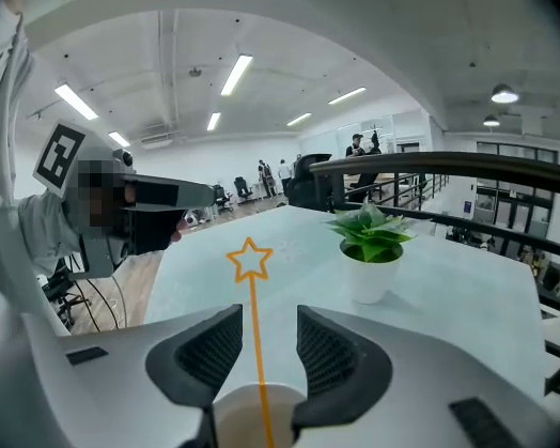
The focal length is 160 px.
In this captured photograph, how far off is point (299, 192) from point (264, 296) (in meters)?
0.92

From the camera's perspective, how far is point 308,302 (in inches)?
11.30

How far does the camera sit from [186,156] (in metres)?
4.75

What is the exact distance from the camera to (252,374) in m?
0.17

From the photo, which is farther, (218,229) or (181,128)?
(181,128)

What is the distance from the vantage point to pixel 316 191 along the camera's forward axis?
39.83 inches

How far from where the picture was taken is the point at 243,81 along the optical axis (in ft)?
10.06

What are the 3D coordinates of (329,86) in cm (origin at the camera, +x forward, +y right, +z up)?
(378.2, 149.2, 399.7)

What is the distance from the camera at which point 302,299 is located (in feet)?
0.97

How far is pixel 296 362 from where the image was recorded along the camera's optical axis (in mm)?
179

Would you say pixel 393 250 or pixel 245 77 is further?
pixel 245 77

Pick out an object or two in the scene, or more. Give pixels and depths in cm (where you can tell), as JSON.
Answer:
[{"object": "star stick", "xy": [257, 357], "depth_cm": 19.0}, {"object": "white pot", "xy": [370, 278], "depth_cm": 22.6}, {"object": "cup", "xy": [234, 446]}]

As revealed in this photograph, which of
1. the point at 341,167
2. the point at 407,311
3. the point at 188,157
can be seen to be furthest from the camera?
the point at 188,157

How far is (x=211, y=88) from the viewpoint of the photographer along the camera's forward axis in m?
3.04

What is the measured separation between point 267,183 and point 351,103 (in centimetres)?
388.1

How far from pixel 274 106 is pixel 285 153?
1759 mm

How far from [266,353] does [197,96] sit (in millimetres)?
5018

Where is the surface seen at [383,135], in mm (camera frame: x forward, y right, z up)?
(3964, 3029, 2578)
